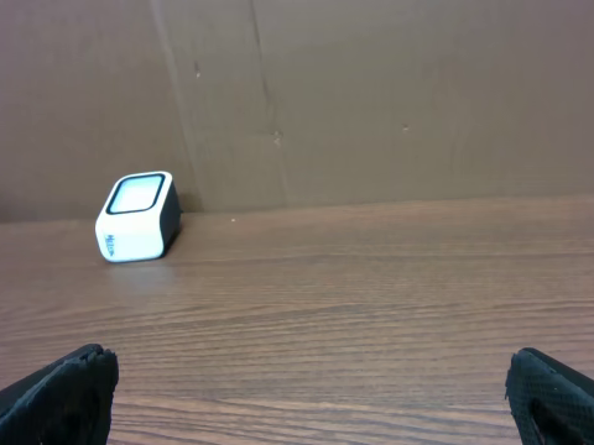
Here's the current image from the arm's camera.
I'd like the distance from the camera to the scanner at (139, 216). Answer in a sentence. The depth is 54.4 cm.
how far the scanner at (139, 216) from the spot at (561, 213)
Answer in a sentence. I'd say 55.9 cm.
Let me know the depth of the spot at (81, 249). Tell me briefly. Roughly 63.0 cm.
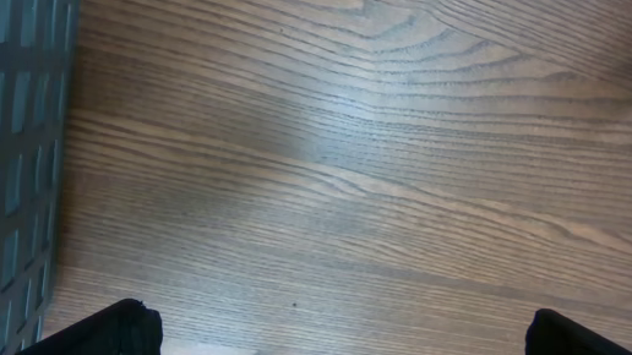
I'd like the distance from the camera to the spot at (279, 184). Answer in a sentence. The depth is 29.9 cm.
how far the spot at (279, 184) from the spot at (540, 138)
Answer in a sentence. I'd say 21.7 cm.
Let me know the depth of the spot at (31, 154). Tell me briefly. Roughly 19.9 cm.
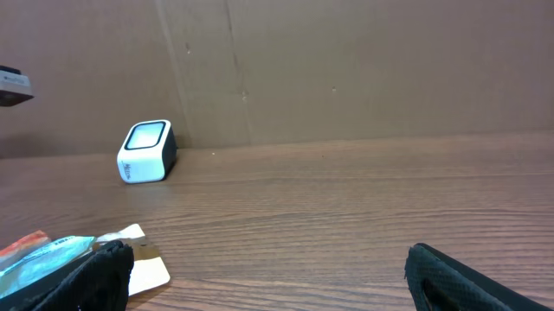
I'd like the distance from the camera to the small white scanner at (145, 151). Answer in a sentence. The depth is 53.0 cm.
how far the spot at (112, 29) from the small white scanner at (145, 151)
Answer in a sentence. I'd say 28.4 cm.
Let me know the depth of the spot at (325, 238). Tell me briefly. Roughly 35.5 cm.
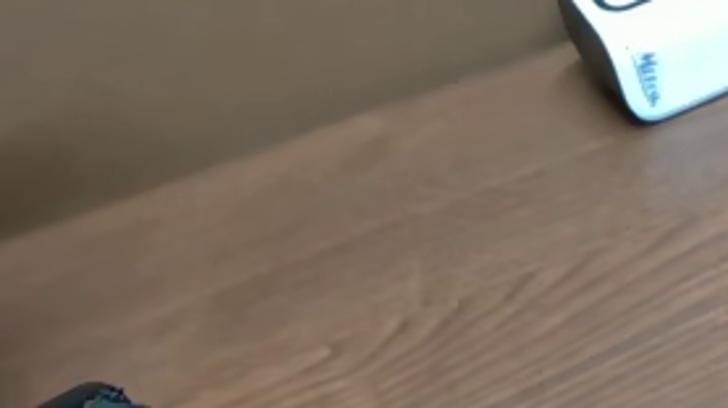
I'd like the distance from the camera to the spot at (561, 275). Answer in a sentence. The depth is 39.2 cm.
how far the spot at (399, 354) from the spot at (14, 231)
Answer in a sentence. I'd say 43.2 cm.
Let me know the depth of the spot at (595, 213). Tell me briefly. Roughly 42.0 cm.
